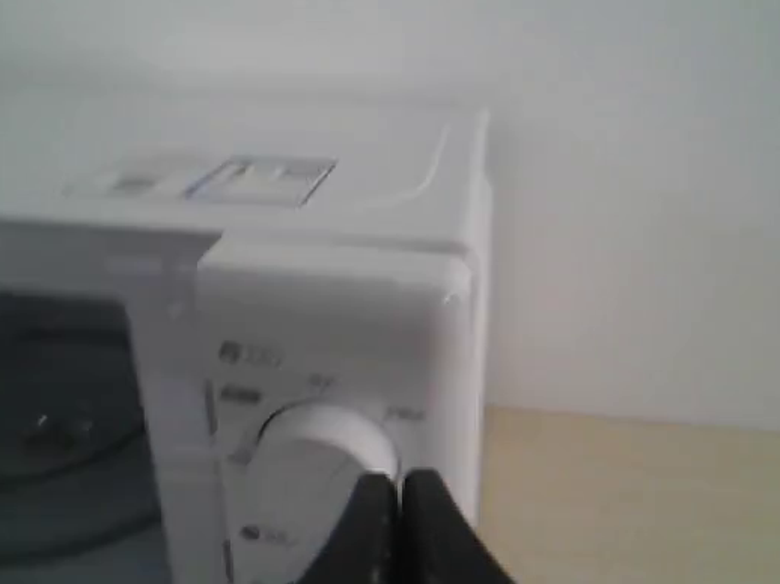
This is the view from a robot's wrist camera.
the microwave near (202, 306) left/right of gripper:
left
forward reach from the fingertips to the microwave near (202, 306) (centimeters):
10.5
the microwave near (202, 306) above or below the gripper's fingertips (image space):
above
